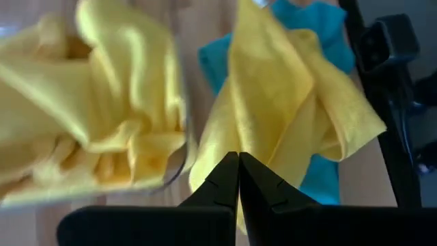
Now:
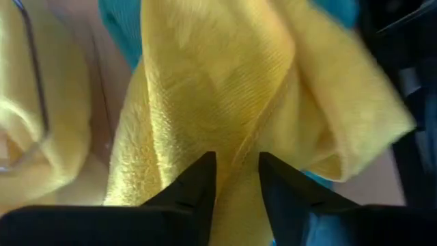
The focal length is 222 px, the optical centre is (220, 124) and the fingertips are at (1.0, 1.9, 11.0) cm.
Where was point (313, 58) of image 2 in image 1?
[323, 86]
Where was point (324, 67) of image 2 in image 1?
[330, 92]
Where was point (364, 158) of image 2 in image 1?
[354, 146]
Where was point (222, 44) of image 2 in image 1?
[272, 76]
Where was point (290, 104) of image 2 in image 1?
[309, 112]
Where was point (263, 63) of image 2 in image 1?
[296, 89]
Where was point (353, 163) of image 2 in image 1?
[347, 149]
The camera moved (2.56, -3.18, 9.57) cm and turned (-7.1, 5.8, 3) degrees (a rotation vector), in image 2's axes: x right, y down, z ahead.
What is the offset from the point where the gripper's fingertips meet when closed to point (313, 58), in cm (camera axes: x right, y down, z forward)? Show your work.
In image 1: (323, 86)
Lens distortion: small
Without the rotation = (323, 86) rotated by (7.1, -5.8, -3) degrees = (297, 54)
Shift in x = 297 - 313 = -16 px
Pixels from centre = 297 - 220 = 77 px
Depth = (focal length * move right - pixels from centre * move ahead) / shift = (222 * 2.56 - 77 * 9.57) / (-16) = (568.32 - 736.89) / (-16) = -168.57 / (-16) = 10.5 cm
Right of the camera = (x - centre x) * depth / focal length = (313 - 220) * 10.5 / 222 = 4.4 cm
Down from the camera = (y - centre y) * depth / focal length = (58 - 124) * 10.5 / 222 = -3.1 cm
From the fingertips = (right, down, depth) - fingertips = (4.4, -3.1, 10.5) - (1.0, 1.9, 11.0) = (3.4, -5.0, -0.5) cm
Would the fingertips close on that exact spot? no
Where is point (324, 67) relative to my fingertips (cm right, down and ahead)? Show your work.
In image 1: (330, 92)
Lens distortion: small, but the shift is too small to rely on once the turn is undone
Estimated depth: about 10.9 cm
Right of the camera = (x - centre x) * depth / focal length = (324 - 220) * 10.9 / 222 = 5.1 cm
Down from the camera = (y - centre y) * depth / focal length = (67 - 124) * 10.9 / 222 = -2.8 cm
From the fingertips = (right, down, depth) - fingertips = (5.1, -2.8, 10.9) - (1.0, 1.9, 11.0) = (4.1, -4.7, -0.1) cm
Would the fingertips close on that exact spot? no
